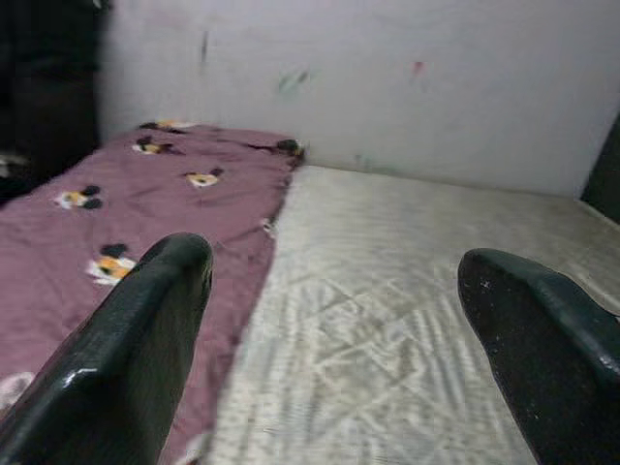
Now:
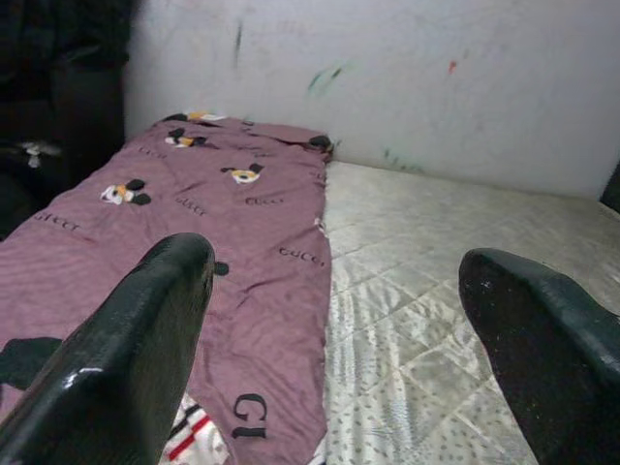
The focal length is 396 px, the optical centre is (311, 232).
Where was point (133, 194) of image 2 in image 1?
[85, 199]
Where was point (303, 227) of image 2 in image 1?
[247, 227]
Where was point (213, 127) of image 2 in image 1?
[182, 134]
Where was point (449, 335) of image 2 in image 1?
[376, 333]
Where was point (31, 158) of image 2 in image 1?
[2, 168]
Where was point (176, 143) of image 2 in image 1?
[143, 150]
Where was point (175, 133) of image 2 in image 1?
[143, 140]
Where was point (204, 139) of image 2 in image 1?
[171, 146]
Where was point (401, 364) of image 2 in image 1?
[316, 362]
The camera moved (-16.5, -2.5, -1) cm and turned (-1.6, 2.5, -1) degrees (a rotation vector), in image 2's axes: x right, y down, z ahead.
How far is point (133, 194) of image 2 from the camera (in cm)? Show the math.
In image 1: (85, 199)
Lens distortion: small
Without the rotation = (85, 199) rotated by (1.6, -2.5, 1) degrees = (62, 183)
Shift in x = 62 - 133 = -71 px
Pixels from centre = 62 - 311 = -249 px
Depth = (focal length × move right - pixels from centre × move ahead) / shift = (396 × (-16.5) - (-249) × (-1)) / (-71) = (-6534 - 249) / (-71) = -6783 / (-71) = 95.5 cm
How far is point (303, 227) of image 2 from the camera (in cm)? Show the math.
In image 1: (247, 227)
Lens distortion: small
Without the rotation = (247, 227) rotated by (1.6, -2.5, 1) degrees = (229, 215)
Shift in x = 229 - 303 = -74 px
Pixels from centre = 229 - 311 = -82 px
Depth = (focal length × move right - pixels from centre × move ahead) / shift = (396 × (-16.5) - (-82) × (-1)) / (-74) = (-6534 - 82) / (-74) = -6616 / (-74) = 89.4 cm
